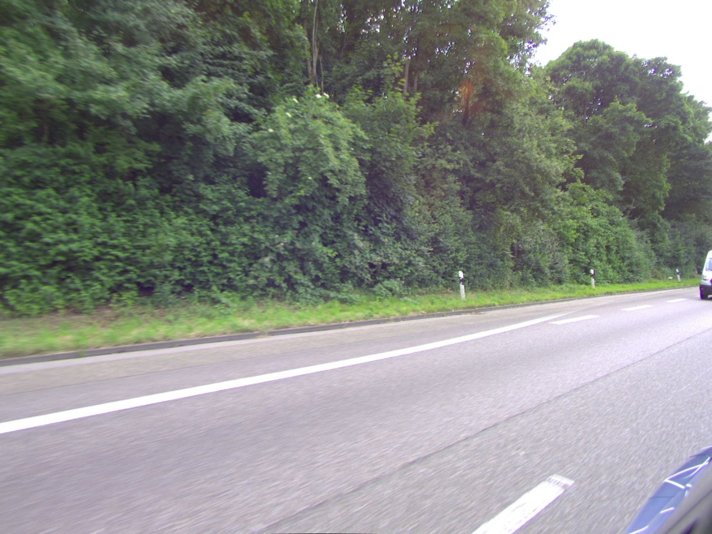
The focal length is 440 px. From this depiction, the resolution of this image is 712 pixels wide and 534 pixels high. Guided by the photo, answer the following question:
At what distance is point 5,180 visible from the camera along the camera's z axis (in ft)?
28.7

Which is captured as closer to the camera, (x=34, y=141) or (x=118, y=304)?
(x=118, y=304)

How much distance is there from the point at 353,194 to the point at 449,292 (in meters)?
6.40

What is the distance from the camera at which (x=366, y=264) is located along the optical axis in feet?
55.3

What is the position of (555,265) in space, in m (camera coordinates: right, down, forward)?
(11.35, -0.07, 26.13)

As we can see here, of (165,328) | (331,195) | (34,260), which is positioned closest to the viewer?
(165,328)

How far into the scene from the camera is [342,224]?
47.7 feet

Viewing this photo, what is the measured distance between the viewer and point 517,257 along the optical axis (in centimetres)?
2380

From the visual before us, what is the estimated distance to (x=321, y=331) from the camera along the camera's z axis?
9.72 metres

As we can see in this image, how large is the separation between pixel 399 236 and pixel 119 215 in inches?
396

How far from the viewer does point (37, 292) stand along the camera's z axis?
8.54m

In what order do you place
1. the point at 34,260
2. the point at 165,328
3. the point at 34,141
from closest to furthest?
1. the point at 165,328
2. the point at 34,260
3. the point at 34,141

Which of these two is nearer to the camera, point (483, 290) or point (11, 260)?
point (11, 260)

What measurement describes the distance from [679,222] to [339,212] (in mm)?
50127

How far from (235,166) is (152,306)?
518cm

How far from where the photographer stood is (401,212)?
1671 cm

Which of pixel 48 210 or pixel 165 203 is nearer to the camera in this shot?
pixel 48 210

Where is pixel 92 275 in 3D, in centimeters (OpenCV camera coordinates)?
(-581, 18, 935)

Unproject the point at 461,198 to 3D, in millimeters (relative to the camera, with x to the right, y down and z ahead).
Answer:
(5741, -3591, 24586)

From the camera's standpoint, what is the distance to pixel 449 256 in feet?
60.6

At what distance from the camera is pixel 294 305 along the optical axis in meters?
12.1

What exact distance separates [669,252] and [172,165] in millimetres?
47084

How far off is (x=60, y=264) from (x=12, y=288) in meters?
1.07
